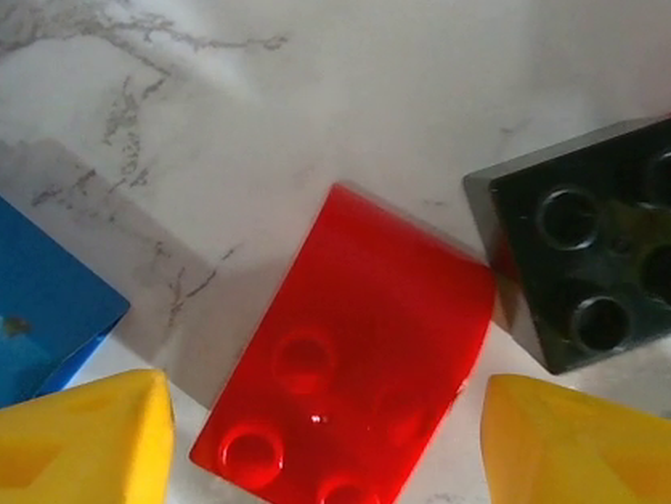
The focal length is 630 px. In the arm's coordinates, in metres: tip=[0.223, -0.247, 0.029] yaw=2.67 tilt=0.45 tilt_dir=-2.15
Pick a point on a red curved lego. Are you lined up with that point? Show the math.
Red curved lego: at (339, 365)
Where the gripper would land: (328, 405)
Error right in the image ≈ 0.002 m
Error up in the image ≈ 0.008 m
Image right, in the arm's axes = (cos(yaw), sin(yaw)) = (cos(2.67), sin(2.67)) = (-0.891, 0.454)
Image up, in the arm's axes = (-sin(yaw), cos(yaw)) = (-0.454, -0.891)
Move = error right · image right + error up · image up = 0.002 · (-0.891, 0.454) + 0.008 · (-0.454, -0.891) = (-0.005, -0.006) m
Target = tip + move = (0.223, -0.247) + (-0.005, -0.006) = (0.218, -0.253) m
Distance to move = √((-0.005)² + (-0.006)²) = 0.008 m
Lined up (within 0.02 m)? 0.008 < 0.02, so yes
